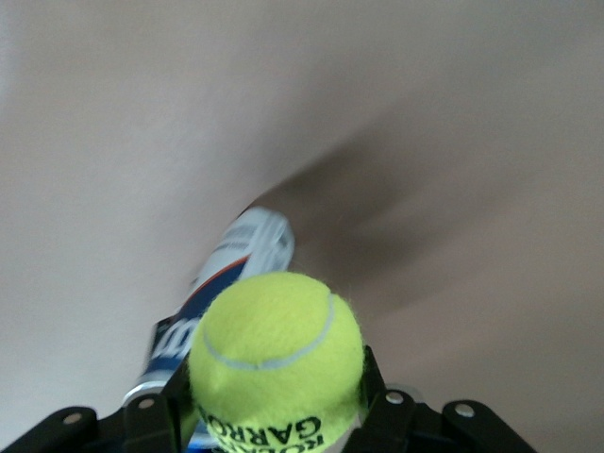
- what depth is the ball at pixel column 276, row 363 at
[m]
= 0.118
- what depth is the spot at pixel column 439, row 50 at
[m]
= 0.277
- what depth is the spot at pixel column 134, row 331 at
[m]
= 0.575
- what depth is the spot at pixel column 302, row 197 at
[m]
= 0.377
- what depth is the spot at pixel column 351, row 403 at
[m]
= 0.126
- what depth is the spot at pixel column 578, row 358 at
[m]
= 0.442
